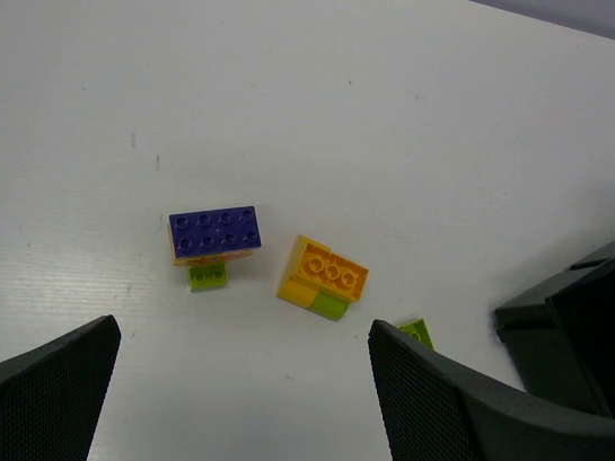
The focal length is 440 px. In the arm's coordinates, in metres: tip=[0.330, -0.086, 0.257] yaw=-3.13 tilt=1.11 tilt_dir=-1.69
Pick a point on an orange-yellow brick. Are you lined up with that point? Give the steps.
Orange-yellow brick: pixel (323, 274)
Where the gripper would land if it went straight down: (182, 350)
Gap right in the picture ≈ 0.115 m
Gap up in the picture ≈ 0.068 m
Picture right, in the arm's axes = (cos(yaw), sin(yaw)) = (cos(-3.13), sin(-3.13)) = (-1.000, -0.012)
Picture up, in the arm's axes = (-sin(yaw), cos(yaw)) = (0.012, -1.000)
Move = gap right · picture right + gap up · picture up = 0.115 · (-1.000, -0.012) + 0.068 · (0.012, -1.000) = (-0.114, -0.069) m
Target = tip + move = (0.330, -0.086) + (-0.114, -0.069) = (0.216, -0.155) m
Distance to move = √((-0.114)² + (-0.069)²) = 0.133 m
Lined up (within 0.02 m)? 0.133 ≥ 0.02, so no
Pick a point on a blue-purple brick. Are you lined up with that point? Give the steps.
Blue-purple brick: pixel (217, 231)
Where the gripper would land if it went straight down: (182, 350)
Gap right in the picture ≈ 0.014 m
Gap up in the picture ≈ 0.082 m
Picture right, in the arm's axes = (cos(yaw), sin(yaw)) = (cos(-3.13), sin(-3.13)) = (-1.000, -0.012)
Picture up, in the arm's axes = (-sin(yaw), cos(yaw)) = (0.012, -1.000)
Move = gap right · picture right + gap up · picture up = 0.014 · (-1.000, -0.012) + 0.082 · (0.012, -1.000) = (-0.013, -0.082) m
Target = tip + move = (0.330, -0.086) + (-0.013, -0.082) = (0.317, -0.168) m
Distance to move = √((-0.013)² + (-0.082)²) = 0.083 m
Lined up (within 0.02 m)? 0.083 ≥ 0.02, so no
